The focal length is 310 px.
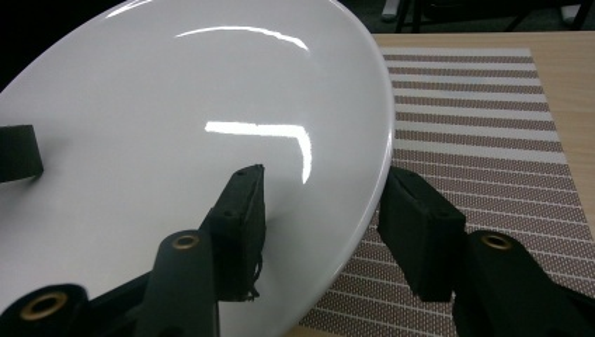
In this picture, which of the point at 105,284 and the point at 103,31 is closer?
the point at 105,284

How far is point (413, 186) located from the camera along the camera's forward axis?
0.084 meters

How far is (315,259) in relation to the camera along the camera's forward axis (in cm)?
8.7

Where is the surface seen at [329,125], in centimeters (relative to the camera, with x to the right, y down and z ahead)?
(1.2, -1.7, 11.9)

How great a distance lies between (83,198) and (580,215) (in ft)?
0.981

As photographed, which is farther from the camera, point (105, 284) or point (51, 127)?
point (51, 127)

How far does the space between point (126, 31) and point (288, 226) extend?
0.162 meters

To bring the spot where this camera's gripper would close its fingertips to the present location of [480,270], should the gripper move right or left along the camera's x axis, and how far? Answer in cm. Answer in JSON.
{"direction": "right", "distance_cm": 2.7}

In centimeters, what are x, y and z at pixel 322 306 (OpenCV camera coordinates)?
(1.6, 9.0, 19.7)

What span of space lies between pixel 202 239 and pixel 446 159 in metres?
0.232

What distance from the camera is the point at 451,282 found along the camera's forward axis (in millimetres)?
73

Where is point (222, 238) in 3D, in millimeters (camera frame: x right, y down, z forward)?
(-17, 16, 70)

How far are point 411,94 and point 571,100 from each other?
0.435ft

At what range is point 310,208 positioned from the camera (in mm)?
99

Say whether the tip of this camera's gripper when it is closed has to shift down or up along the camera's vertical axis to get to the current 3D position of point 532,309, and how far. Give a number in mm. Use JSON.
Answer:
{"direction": "down", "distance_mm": 17}

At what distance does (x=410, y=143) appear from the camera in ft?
0.861

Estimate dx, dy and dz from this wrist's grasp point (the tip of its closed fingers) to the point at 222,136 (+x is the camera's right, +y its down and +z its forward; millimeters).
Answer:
(-45, -22, 35)

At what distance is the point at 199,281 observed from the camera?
0.056m

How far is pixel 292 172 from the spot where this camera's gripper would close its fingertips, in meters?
0.013

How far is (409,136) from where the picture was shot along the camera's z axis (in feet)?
0.877

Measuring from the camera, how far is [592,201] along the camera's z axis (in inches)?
8.32

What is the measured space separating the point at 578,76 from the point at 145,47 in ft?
1.193

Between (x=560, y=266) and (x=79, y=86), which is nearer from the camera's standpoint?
(x=79, y=86)

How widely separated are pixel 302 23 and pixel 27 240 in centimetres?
15.5

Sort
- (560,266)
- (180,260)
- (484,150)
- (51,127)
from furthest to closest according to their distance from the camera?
(484,150), (560,266), (51,127), (180,260)

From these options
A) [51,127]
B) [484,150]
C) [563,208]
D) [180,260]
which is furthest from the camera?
[484,150]

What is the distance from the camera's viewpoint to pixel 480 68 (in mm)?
305
